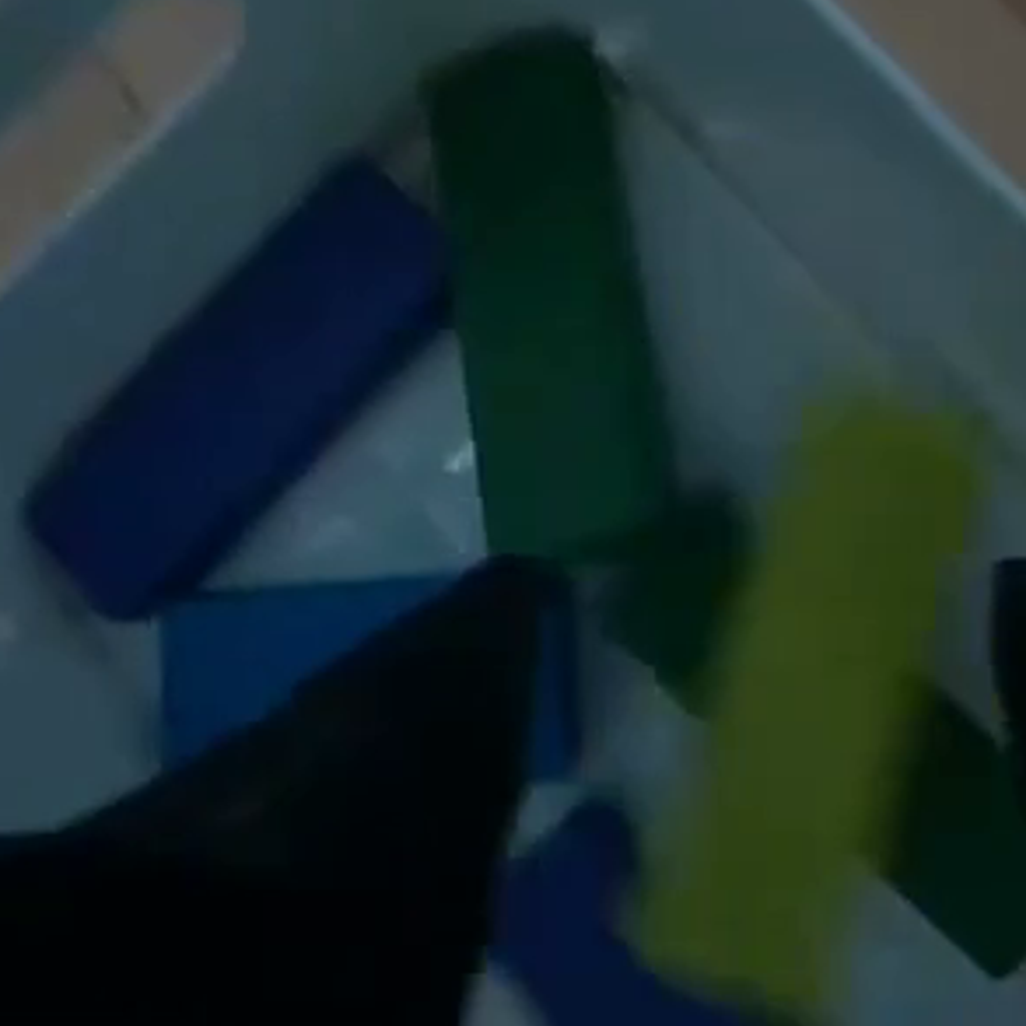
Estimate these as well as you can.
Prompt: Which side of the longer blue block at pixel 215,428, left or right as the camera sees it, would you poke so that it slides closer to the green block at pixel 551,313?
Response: left

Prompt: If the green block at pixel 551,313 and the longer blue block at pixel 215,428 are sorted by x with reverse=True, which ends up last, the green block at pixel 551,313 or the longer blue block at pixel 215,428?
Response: the longer blue block

